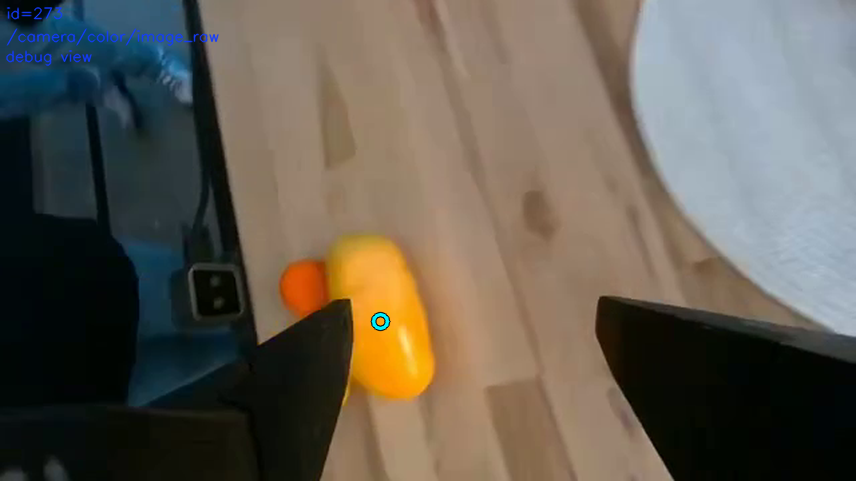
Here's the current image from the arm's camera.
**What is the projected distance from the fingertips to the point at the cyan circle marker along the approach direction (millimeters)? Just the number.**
136

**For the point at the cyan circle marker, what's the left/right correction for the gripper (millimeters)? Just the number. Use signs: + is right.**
-46

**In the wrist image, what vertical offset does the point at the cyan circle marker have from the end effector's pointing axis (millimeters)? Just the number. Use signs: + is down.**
84

